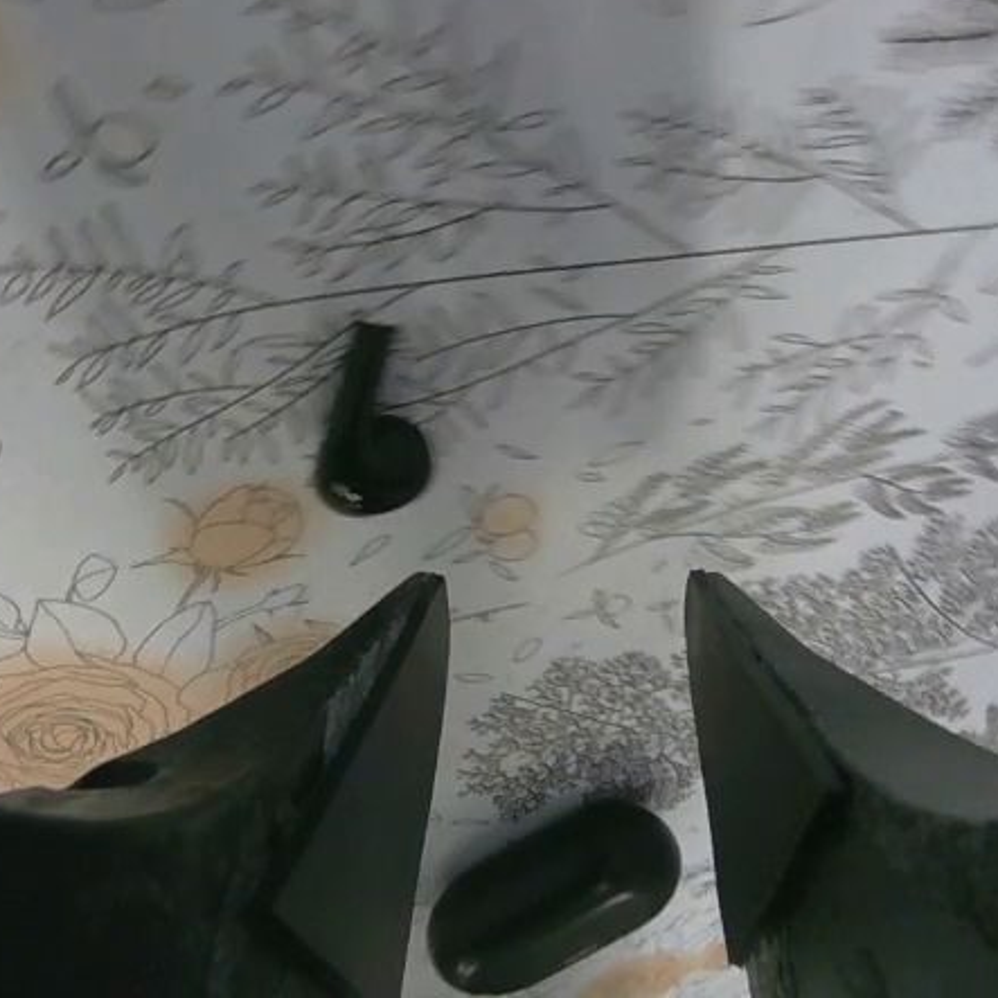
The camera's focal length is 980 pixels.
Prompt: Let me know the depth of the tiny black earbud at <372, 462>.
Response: 15.4 cm

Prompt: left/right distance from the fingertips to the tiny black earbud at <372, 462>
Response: 3.0 cm left

